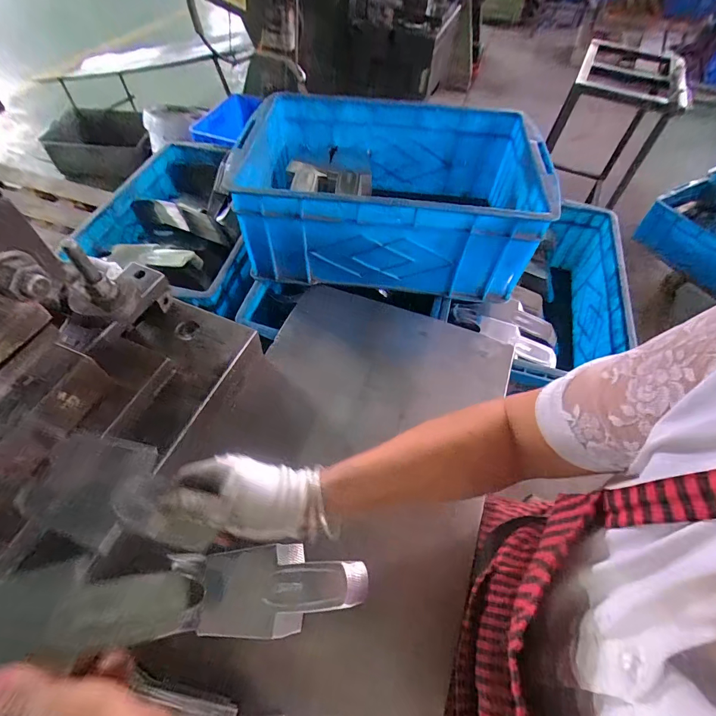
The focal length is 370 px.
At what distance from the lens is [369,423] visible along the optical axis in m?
0.510

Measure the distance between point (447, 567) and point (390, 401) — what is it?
216 mm

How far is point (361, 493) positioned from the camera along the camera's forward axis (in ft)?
1.015

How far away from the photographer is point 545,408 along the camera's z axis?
0.293 metres

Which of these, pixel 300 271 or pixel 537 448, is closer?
pixel 537 448

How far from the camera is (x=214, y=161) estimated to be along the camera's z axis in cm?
86.2

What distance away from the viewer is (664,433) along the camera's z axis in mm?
197

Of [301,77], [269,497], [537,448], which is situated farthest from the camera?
[301,77]

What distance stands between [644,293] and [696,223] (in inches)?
15.21

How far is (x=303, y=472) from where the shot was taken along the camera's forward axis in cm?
31.3

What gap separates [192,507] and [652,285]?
6.530ft

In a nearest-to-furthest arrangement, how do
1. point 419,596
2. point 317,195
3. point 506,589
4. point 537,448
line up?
point 537,448 → point 506,589 → point 419,596 → point 317,195

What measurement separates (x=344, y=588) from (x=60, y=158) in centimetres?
240.0

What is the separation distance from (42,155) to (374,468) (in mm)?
2754

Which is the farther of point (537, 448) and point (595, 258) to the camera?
point (595, 258)

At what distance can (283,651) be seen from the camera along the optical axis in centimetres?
37.8

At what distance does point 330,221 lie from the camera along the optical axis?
0.516 m

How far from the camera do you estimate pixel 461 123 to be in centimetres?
65.9

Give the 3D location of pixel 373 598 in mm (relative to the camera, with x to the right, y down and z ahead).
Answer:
(17, 272, 418)

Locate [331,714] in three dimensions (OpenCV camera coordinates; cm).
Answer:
(-2.5, 33.9, 35.1)

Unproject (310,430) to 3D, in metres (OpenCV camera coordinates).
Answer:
(-0.063, 0.098, 0.495)

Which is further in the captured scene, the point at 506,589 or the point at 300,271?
the point at 300,271

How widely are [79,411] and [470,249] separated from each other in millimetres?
518
